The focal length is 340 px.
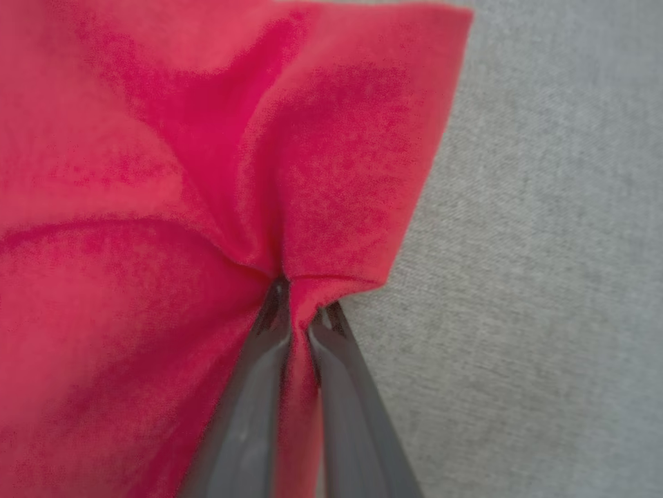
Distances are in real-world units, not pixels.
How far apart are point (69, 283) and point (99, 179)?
0.096 feet

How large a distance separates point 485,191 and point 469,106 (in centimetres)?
2.8

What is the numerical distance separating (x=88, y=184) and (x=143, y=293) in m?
0.03

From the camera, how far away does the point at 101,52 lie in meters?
0.09

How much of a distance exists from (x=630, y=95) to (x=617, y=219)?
0.05m

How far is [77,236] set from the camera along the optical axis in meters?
0.09

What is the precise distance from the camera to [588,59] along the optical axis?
0.396 ft

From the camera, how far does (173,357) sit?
89mm

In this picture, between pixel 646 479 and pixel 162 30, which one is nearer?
pixel 162 30

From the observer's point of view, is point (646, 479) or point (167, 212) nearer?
point (167, 212)

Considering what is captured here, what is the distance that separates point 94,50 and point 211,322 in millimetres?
84

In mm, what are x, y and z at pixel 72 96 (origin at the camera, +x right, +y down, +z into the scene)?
(-73, -43, 89)

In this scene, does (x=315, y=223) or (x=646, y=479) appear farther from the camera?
(x=646, y=479)

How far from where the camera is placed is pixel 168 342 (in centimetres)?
8.9

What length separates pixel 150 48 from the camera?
0.301ft

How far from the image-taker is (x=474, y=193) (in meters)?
0.11

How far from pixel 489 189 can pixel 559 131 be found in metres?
0.03

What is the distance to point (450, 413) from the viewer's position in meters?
0.10

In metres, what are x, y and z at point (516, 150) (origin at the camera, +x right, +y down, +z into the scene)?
(0.059, -0.031, 0.111)

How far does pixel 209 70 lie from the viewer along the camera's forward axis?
9.2 centimetres

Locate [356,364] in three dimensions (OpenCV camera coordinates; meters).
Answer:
(0.005, 0.023, 0.068)
